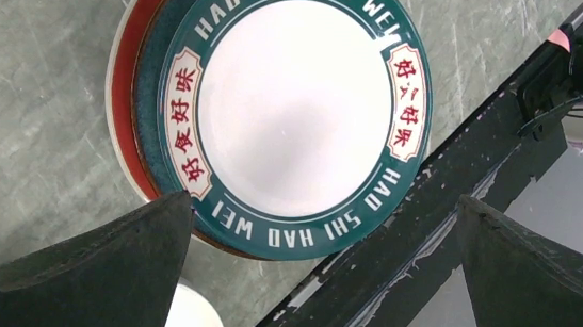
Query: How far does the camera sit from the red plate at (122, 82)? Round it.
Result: 25 cm
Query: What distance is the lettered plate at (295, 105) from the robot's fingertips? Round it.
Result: 17 cm
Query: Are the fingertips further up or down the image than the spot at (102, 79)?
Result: Down
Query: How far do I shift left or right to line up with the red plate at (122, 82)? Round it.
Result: Left: 11 cm
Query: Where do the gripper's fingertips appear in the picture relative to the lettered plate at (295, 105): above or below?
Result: Below
